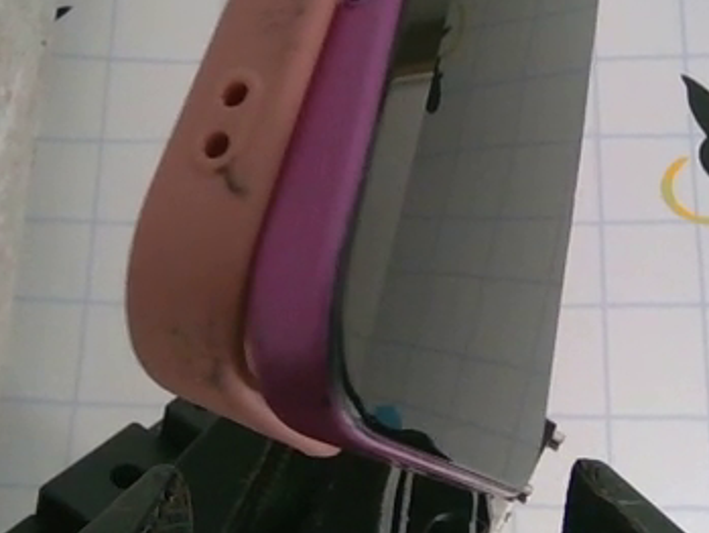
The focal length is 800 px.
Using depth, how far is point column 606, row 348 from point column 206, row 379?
~59.5 centimetres

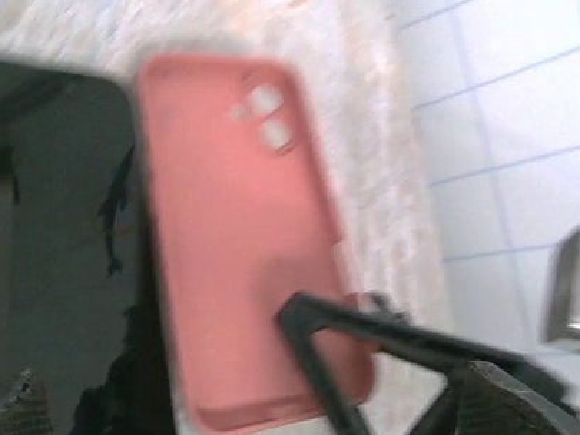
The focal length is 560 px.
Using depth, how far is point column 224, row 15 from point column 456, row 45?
~27.3 centimetres

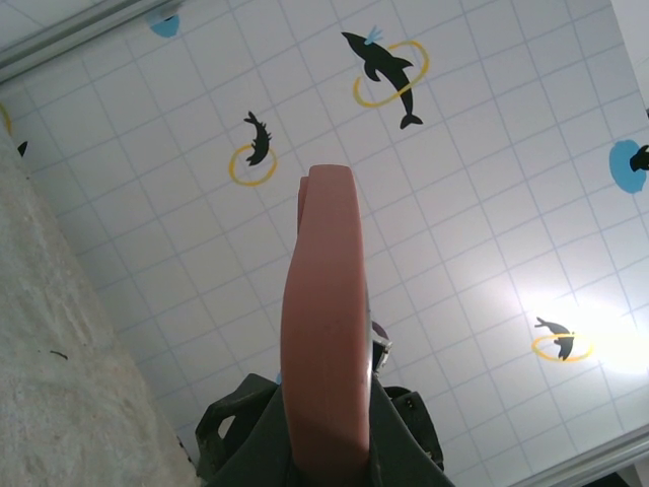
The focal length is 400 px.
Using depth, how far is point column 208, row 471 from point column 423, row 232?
~54.7 centimetres

